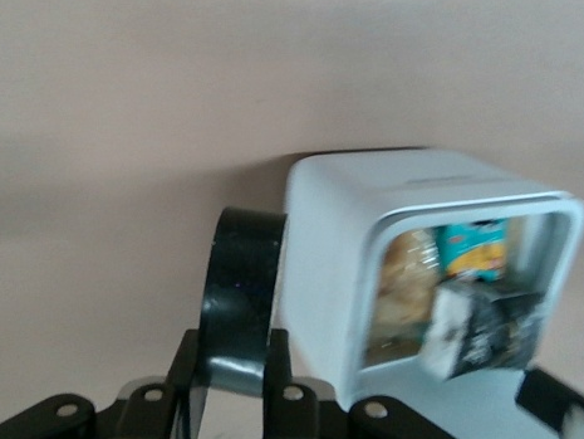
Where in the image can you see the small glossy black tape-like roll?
(239, 298)
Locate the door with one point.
I don't see any door in this image.
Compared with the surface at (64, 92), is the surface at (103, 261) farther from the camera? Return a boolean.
true
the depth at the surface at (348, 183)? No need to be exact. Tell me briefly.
Around 29 centimeters.
